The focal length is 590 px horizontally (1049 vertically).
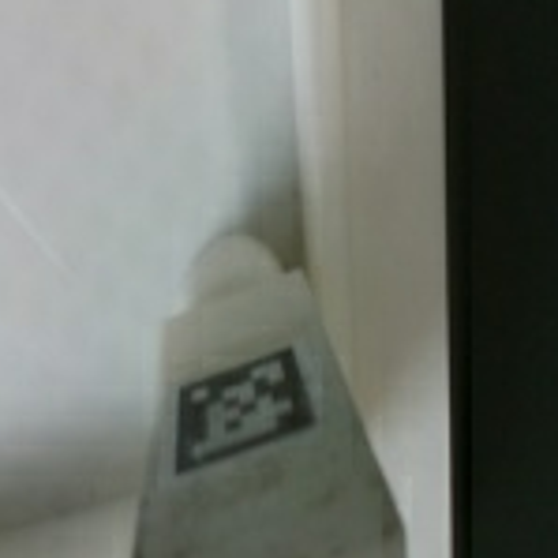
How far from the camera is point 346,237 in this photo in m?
0.126

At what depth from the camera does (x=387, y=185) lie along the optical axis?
0.126 metres

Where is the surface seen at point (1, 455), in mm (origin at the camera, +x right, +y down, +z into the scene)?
(-71, 25, 147)

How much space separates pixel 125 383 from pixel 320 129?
0.063m

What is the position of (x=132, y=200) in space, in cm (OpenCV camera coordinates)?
(-3.6, -1.1, 14.4)

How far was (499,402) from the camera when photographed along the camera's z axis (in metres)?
0.167

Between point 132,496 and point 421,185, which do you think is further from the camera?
point 132,496

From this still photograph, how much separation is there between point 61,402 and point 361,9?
9.0cm

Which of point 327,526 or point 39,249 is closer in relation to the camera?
point 327,526

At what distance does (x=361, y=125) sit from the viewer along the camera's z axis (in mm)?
123

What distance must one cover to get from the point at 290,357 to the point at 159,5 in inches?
2.65

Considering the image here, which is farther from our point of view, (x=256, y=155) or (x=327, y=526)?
(x=256, y=155)

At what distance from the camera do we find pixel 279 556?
65 millimetres

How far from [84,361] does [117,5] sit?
0.164ft

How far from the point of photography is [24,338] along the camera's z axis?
14.4 centimetres

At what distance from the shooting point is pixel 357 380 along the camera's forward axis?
13.1cm

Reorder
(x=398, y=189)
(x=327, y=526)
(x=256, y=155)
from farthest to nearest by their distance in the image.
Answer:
(x=256, y=155)
(x=398, y=189)
(x=327, y=526)

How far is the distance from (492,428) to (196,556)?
12.2 cm

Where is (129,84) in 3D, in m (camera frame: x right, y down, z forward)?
(-0.036, -0.026, 0.140)

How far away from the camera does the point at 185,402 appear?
8.9cm

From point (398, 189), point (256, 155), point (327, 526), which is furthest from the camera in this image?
point (256, 155)

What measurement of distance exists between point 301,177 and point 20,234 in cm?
6.9

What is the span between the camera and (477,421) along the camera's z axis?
16.7 centimetres
